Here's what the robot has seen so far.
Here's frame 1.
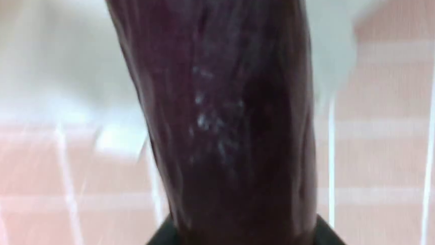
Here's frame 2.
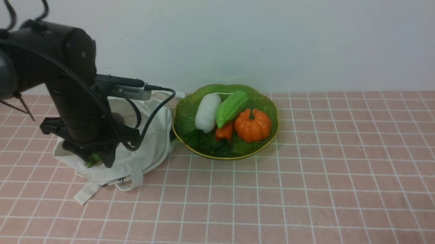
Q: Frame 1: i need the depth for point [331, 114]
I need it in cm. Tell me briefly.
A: Looks like 21.9 centimeters.
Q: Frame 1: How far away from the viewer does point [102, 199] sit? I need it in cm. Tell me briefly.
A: I'd estimate 25.2 centimeters.
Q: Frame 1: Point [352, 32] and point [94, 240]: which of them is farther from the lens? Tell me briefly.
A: The farther one is point [94, 240].
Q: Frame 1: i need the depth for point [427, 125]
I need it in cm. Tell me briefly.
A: It's about 21.5 centimeters away.
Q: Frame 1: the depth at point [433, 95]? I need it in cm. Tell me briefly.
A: 21.0 centimeters or so.
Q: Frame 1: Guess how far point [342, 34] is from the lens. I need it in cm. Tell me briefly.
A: Depth: 19.6 centimeters.
